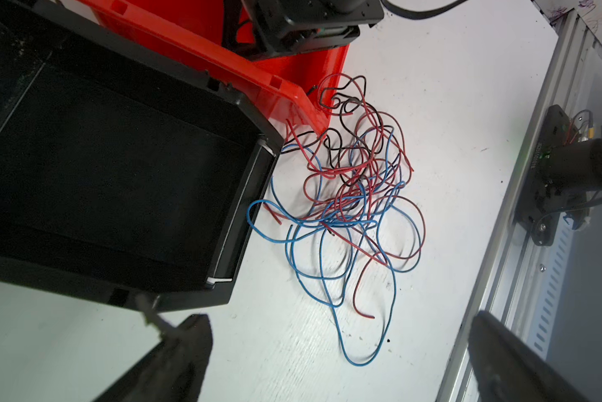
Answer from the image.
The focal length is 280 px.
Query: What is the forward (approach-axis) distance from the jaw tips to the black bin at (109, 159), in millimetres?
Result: About 119 millimetres.
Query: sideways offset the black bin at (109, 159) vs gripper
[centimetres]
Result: 16.5 centimetres left, more or less.
